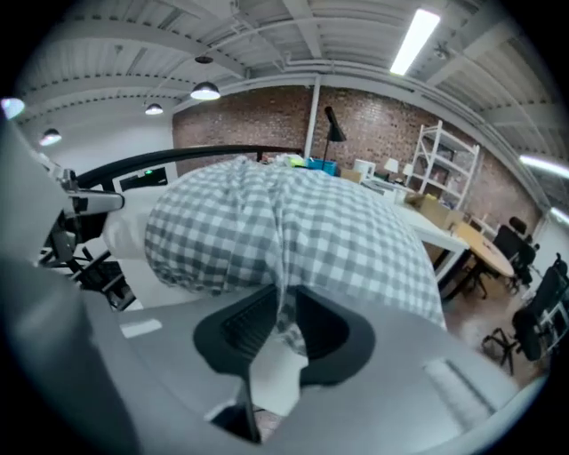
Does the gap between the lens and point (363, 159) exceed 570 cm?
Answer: No
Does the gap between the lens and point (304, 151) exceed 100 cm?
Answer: Yes
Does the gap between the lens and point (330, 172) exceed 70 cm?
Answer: Yes
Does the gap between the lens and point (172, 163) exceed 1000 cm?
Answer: No
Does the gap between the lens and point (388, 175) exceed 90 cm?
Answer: Yes
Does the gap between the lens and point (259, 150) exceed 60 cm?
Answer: Yes
